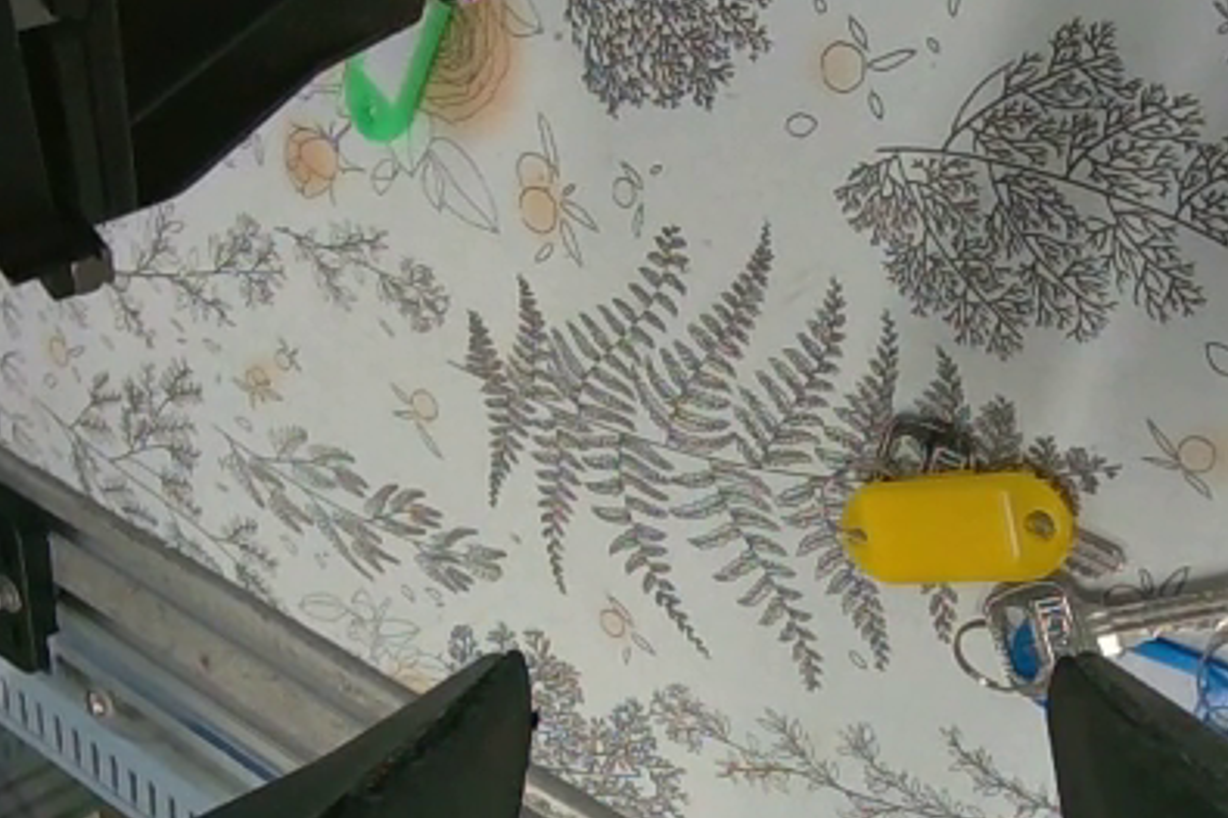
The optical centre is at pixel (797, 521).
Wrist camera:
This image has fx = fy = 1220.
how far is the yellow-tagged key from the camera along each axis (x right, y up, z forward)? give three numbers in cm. (3.2, -0.1, 23.7)
